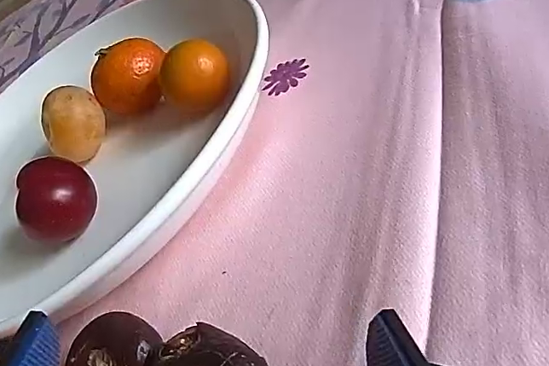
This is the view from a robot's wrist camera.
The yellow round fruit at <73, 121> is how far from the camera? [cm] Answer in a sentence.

From the lens, the yellow round fruit at <73, 121> is about 27 centimetres away.

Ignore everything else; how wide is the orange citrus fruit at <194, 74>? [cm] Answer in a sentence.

A grasp on the orange citrus fruit at <194, 74> requires a jaw opening of about 3 centimetres.

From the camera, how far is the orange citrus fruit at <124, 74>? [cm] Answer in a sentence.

The distance between the lens and the orange citrus fruit at <124, 74> is 28 centimetres.

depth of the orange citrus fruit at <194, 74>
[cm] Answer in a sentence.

The image puts the orange citrus fruit at <194, 74> at a depth of 24 centimetres.

